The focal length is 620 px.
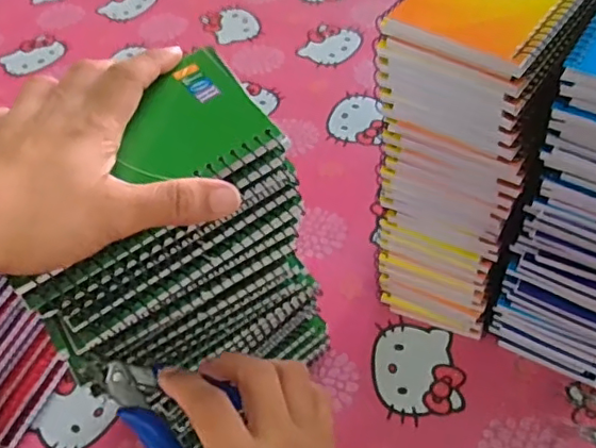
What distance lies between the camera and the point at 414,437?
1.544 ft

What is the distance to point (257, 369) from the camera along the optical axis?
1.003 ft

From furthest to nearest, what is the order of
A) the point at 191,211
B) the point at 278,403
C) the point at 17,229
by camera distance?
the point at 278,403 > the point at 191,211 > the point at 17,229

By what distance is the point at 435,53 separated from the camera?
1.088ft

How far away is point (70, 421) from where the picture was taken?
20.33 inches

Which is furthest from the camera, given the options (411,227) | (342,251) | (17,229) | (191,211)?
(342,251)

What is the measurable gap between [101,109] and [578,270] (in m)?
0.312

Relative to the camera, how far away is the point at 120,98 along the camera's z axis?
0.957 feet

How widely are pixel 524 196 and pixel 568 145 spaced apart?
0.056m

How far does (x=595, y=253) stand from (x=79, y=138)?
0.306 metres

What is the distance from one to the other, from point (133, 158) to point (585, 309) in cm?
32.1

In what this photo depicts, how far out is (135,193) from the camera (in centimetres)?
25.8

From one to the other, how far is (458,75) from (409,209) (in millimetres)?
143

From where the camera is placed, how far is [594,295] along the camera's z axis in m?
0.408

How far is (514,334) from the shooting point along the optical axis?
1.609 ft

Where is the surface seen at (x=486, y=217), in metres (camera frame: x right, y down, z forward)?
(0.126, -0.004, 0.404)

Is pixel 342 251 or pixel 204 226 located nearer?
pixel 204 226

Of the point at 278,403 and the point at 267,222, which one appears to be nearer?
the point at 278,403

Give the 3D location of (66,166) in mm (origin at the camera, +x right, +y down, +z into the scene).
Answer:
(-93, -23, 258)

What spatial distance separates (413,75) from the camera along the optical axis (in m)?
0.353

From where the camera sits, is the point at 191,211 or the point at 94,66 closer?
the point at 191,211

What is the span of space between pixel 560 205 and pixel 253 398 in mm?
213

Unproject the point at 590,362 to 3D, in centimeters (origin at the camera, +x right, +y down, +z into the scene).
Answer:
(22.4, 10.6, 45.8)
